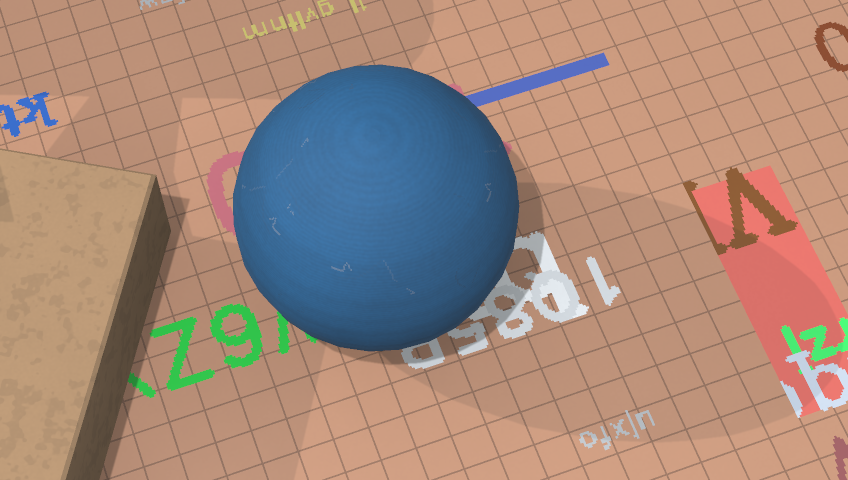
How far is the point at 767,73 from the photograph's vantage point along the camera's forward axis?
445 millimetres

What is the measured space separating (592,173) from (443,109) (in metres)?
0.068

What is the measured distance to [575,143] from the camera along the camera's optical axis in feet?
1.432

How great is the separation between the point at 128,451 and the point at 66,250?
0.151ft

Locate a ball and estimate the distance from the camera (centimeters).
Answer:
(375, 208), 36.4 centimeters

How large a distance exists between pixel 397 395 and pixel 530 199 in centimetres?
5.8

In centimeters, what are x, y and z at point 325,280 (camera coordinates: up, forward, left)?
(-0.8, 37.0, 2.0)

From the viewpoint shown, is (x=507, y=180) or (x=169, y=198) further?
(x=169, y=198)

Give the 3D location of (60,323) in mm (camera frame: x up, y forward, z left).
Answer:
(-17, 385, 75)

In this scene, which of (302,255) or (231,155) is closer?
(302,255)

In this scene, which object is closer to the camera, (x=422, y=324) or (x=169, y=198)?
(x=422, y=324)

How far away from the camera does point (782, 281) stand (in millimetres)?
420

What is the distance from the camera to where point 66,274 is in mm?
390

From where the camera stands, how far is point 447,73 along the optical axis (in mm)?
446

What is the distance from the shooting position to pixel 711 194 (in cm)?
43.0

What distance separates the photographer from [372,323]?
0.375m

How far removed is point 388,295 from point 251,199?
1.37 inches

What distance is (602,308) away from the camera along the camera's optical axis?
417mm
